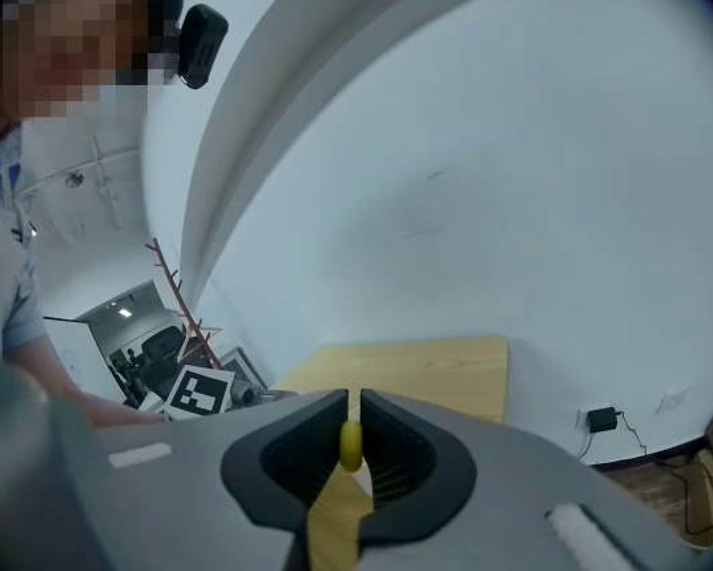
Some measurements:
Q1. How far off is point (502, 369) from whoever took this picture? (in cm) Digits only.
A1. 26.5

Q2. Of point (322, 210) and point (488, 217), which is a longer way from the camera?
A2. point (322, 210)

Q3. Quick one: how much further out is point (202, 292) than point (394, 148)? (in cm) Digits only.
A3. 121.1

